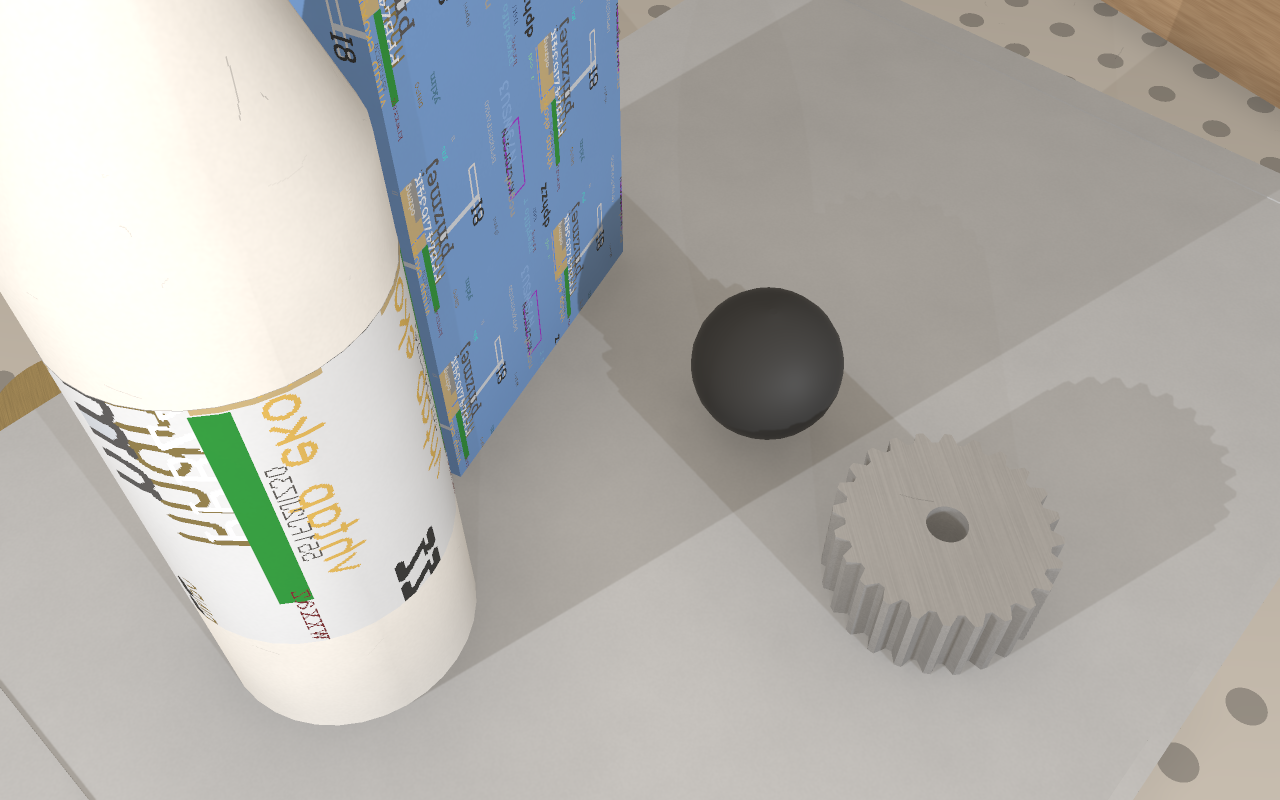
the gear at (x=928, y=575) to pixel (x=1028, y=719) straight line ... 0.04 m.
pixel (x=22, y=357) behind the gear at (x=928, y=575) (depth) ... 0.45 m.
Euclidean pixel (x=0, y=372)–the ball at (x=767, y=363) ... 0.59 m.
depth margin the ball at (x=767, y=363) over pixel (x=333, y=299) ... 0.11 m.
